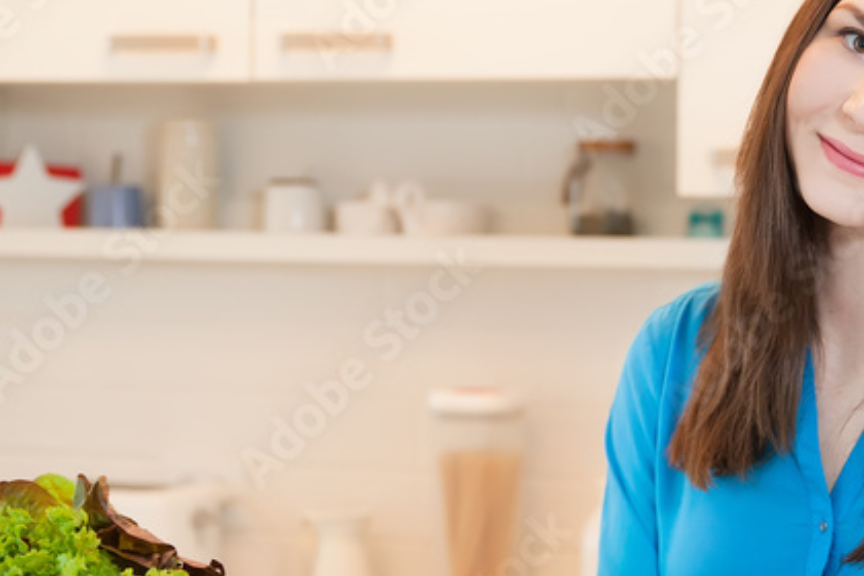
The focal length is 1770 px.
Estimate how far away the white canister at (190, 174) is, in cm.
268.4
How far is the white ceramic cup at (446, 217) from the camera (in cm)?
253.7
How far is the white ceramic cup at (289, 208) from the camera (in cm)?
260.0
